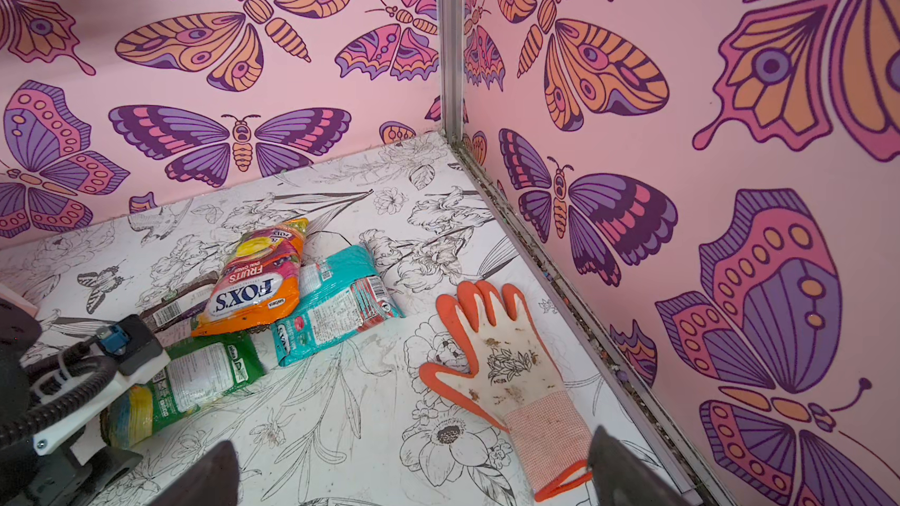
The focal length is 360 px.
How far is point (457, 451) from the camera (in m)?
0.340
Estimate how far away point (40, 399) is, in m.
0.246
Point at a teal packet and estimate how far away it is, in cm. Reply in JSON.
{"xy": [346, 302], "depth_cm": 42.8}
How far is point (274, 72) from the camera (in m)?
0.601
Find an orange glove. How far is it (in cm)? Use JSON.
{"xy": [512, 391], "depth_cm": 35.7}
